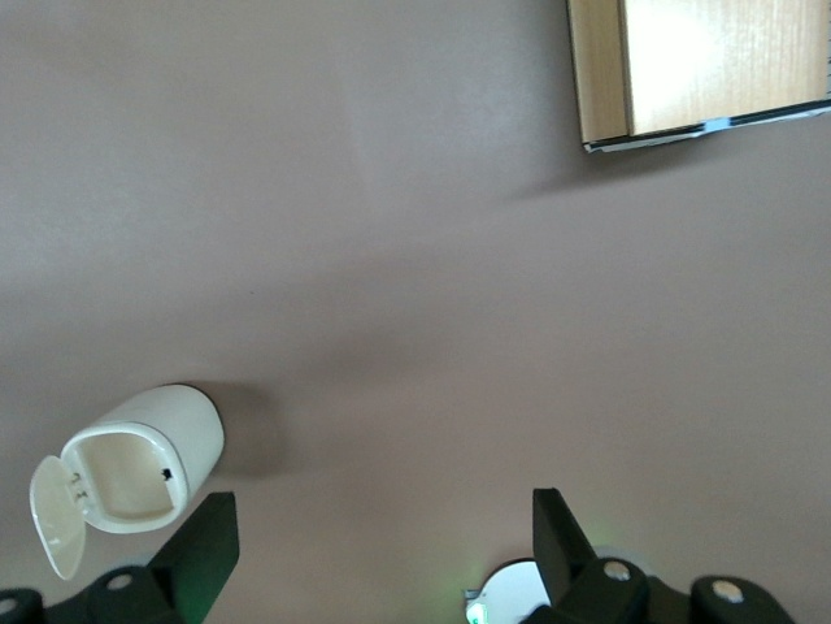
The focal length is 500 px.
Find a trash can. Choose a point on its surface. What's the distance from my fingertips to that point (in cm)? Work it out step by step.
Where the fingertips would meet: at (389, 485), depth ~ 15.5 cm
Trash can: at (127, 473), depth ~ 58.1 cm
Forward = object depth - fingertip depth = 58.1 - 15.5 = 42.6 cm
Right of the fingertips ~ -33.4 cm
Down from the fingertips ~ 13.5 cm
Straight-line distance = sqrt(forward**2 + right**2 + down**2) = sqrt(42.6**2 + (-33.4)**2 + 13.5**2) = 55.8 cm
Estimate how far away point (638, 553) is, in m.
0.71
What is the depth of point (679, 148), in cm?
56.1
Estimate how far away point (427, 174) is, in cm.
57.6
